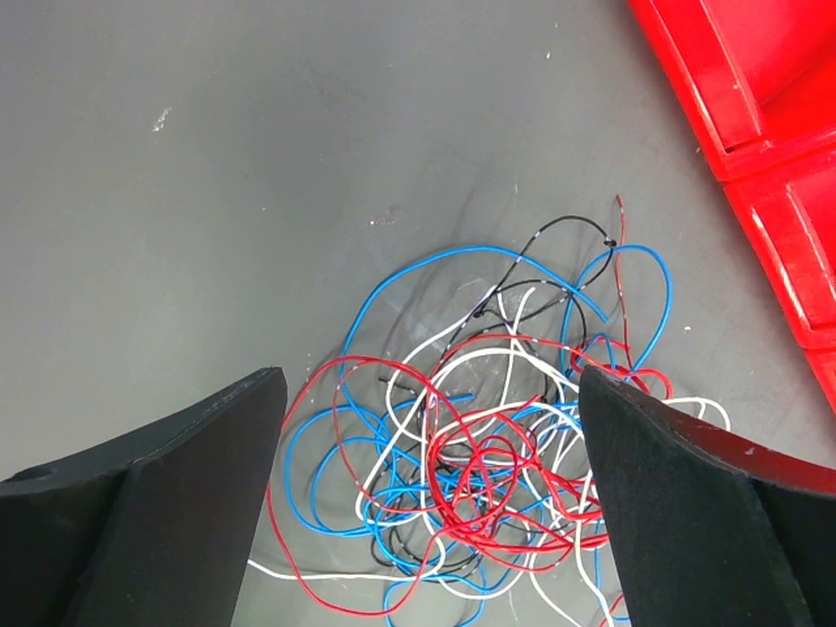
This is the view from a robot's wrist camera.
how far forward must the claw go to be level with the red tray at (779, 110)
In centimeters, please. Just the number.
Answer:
18.8
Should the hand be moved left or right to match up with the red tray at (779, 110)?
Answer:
right
